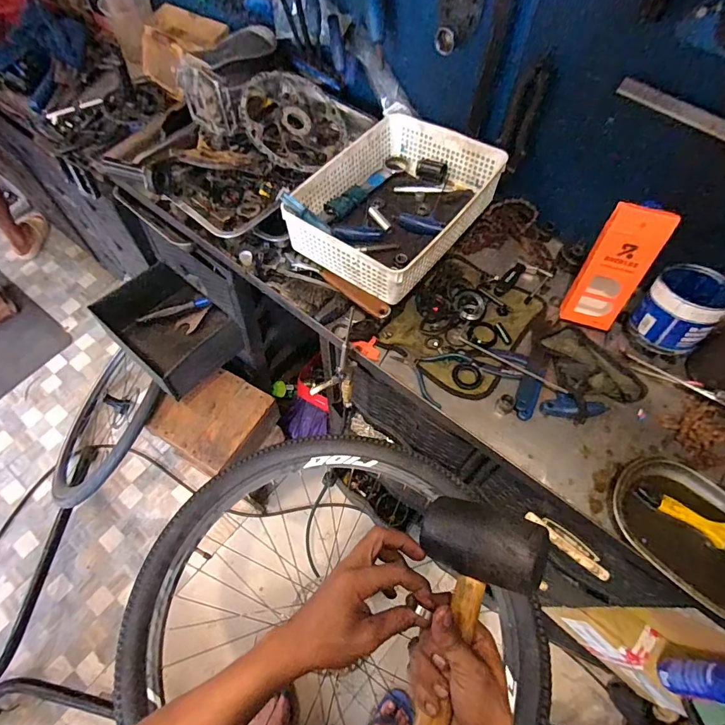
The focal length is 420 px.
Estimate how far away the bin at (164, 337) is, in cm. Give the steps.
Opposite edges: (126, 282), (215, 374)
Actual size ≈ 34.8 cm
Size in the image = √((215 − 126)² + (374 − 282)²) = 128 px
Distance = focal length × actual size ÷ size in the image = 420 × 34.8 ÷ 128 = 114.2 cm
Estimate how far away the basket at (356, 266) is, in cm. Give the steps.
Opposite edges: (454, 131), (324, 269)
Actual size ≈ 32.7 cm
Size in the image = √((454 − 324)² + (269 − 131)²) = 190 px
Distance = focal length × actual size ÷ size in the image = 420 × 32.7 ÷ 190 = 72.3 cm
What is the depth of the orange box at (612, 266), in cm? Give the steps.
Opposite edges: (652, 208), (577, 325)
Actual size ≈ 20.9 cm
Size in the image = √((652 − 577)² + (325 − 208)²) = 139 px
Distance = focal length × actual size ÷ size in the image = 420 × 20.9 ÷ 139 = 63.2 cm
